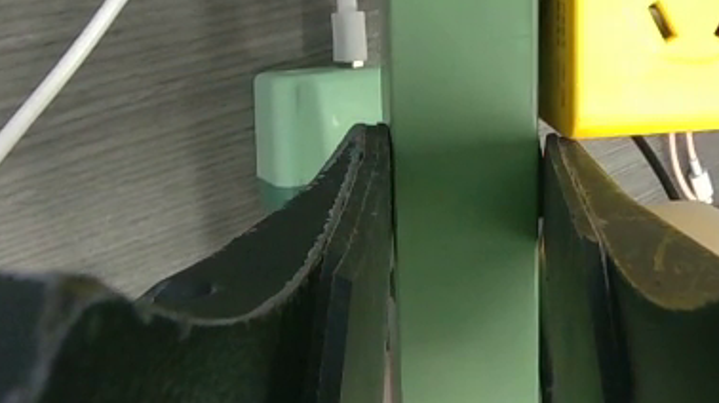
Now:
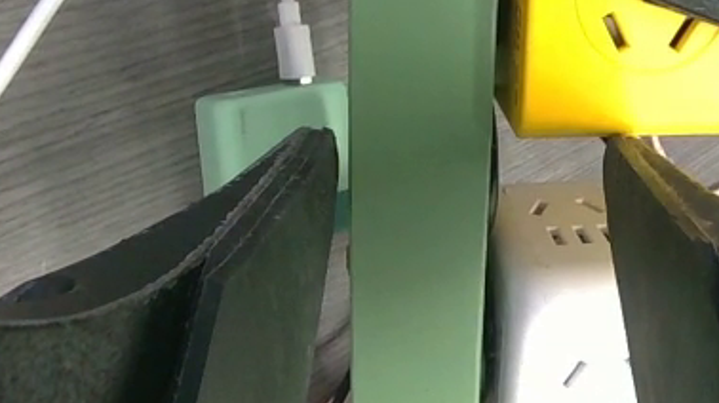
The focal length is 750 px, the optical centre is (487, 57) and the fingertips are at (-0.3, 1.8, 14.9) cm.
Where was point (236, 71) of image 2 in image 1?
[294, 51]
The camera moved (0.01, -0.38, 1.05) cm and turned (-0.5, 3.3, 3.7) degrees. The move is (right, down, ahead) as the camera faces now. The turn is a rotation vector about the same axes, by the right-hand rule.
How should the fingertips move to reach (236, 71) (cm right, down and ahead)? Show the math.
Match in image 1: (294, 51)
Lens distortion: small
With the camera's turn undone = (294, 51) rotated by (0.5, -3.3, -3.7) degrees = (247, 58)
Parallax in y = 58 - 71 = -13 px
Pixels from centre = 58 - 57 = 1 px
Depth = (focal length × move down - pixels from centre × move ahead) / parallax = (750 × (-0.38) - 1 × 1.05) / (-13) = (-285 - 1.05) / (-13) = -286.05 / (-13) = 22.0 cm
Right of the camera = (x - centre x) × depth / focal length = (236 - 487) × 22.0 / 750 = -7.4 cm
Down from the camera = (y - centre y) × depth / focal length = (71 - 57) × 22.0 / 750 = 0.4 cm
Offset = (right, down, depth) - fingertips = (-7.4, 0.4, 22.0) - (-0.3, 1.8, 14.9) = (-7.1, -1.4, 7.1) cm
Would the fingertips close on that exact spot? no
